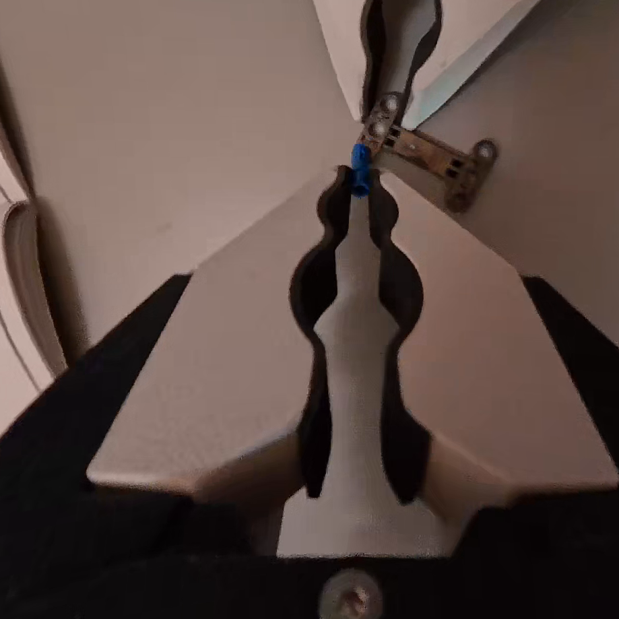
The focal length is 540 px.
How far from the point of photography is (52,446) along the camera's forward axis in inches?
2.92

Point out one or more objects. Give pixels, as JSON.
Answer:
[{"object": "small blue pin", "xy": [360, 171]}]

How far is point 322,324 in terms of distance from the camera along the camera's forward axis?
0.595 ft

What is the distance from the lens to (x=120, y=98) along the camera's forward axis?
0.173m

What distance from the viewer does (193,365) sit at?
83mm

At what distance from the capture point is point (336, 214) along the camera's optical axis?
0.397 ft

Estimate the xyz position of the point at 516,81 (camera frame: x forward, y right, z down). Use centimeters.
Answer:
(15.3, 6.4, -7.1)

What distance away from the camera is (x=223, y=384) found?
0.263 ft

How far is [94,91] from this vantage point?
174 millimetres

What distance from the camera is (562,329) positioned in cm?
8.4

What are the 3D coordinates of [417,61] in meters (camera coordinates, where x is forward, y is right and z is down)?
(0.137, 0.030, -0.068)

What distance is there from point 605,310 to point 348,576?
5.67 inches
